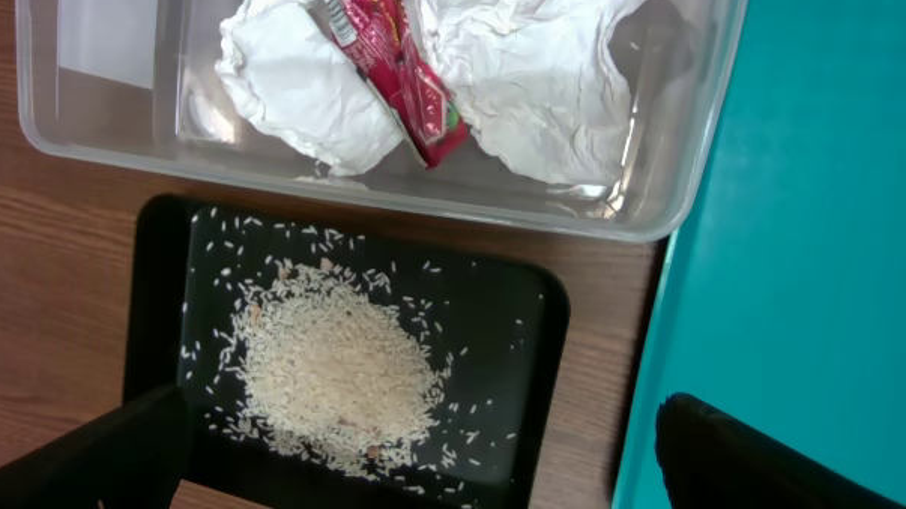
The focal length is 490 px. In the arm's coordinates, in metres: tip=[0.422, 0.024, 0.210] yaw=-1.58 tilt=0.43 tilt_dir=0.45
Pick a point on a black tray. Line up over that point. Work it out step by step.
Black tray: at (496, 292)
Where the gripper would land: (493, 269)
Offset right in the image ≈ 0.003 m
Offset up in the image ≈ -0.014 m
Image right, in the arm's axes = (cos(yaw), sin(yaw)) = (cos(-1.58), sin(-1.58)) = (-0.009, -1.000)
Image up, in the arm's axes = (-sin(yaw), cos(yaw)) = (1.000, -0.009)
Move = offset right × image right + offset up × image up = 0.003 × (-0.009, -1.000) + (-0.014) × (1.000, -0.009) = (-0.014, -0.003) m
New position = tip + move = (0.422, 0.024) + (-0.014, -0.003) = (0.408, 0.021) m
Length of the move = √((-0.014)² + (-0.003)²) = 0.014 m
Already lined up (within 0.02 m)? 0.014 < 0.02, so yes
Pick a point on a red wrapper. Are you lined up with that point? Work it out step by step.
Red wrapper: at (362, 0)
Where the gripper would land: (493, 269)
Offset right in the image ≈ -0.071 m
Offset up in the image ≈ 0.151 m
Image right, in the arm's axes = (cos(yaw), sin(yaw)) = (cos(-1.58), sin(-1.58)) = (-0.009, -1.000)
Image up, in the arm's axes = (-sin(yaw), cos(yaw)) = (1.000, -0.009)
Move = offset right × image right + offset up × image up = -0.071 × (-0.009, -1.000) + 0.151 × (1.000, -0.009) = (0.152, 0.070) m
New position = tip + move = (0.422, 0.024) + (0.152, 0.070) = (0.574, 0.094) m
Length of the move = √(0.152² + 0.070²) = 0.167 m
Lined up (within 0.02 m)? 0.167 ≥ 0.02, so no
